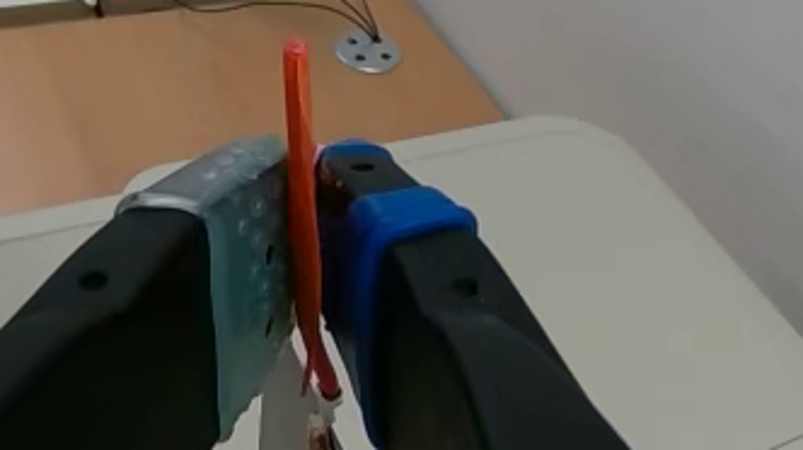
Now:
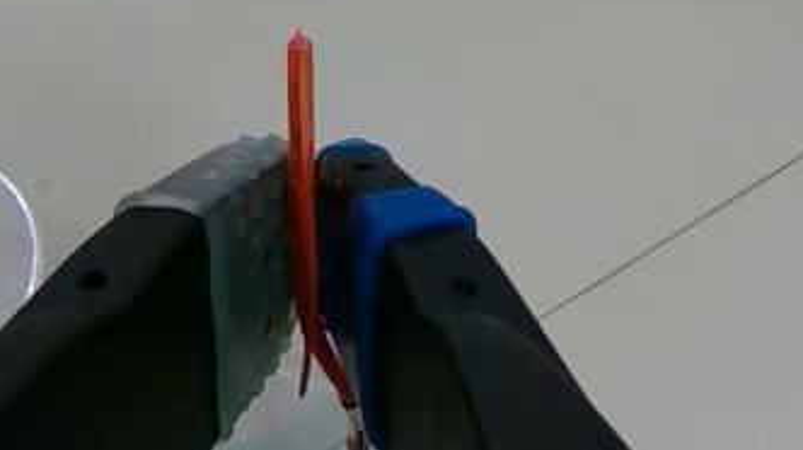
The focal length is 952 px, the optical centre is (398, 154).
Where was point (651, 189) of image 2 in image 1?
out of view
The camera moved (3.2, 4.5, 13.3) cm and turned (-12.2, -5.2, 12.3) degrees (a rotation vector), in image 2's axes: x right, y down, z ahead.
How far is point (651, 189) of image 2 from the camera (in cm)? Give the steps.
Same point in image 1: out of view, so can't triangulate
Depth by eye ≈ 33.0 cm
